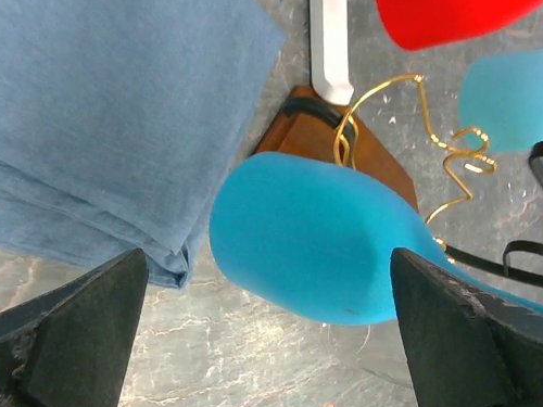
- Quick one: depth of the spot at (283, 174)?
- The camera is 206 mm from the spot at (283, 174).
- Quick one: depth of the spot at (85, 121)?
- The camera is 276 mm from the spot at (85, 121).
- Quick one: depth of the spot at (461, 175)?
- The camera is 544 mm from the spot at (461, 175).
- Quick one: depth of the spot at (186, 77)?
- The camera is 313 mm from the spot at (186, 77).
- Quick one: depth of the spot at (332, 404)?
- The camera is 436 mm from the spot at (332, 404).
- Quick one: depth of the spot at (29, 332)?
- The camera is 80 mm from the spot at (29, 332).
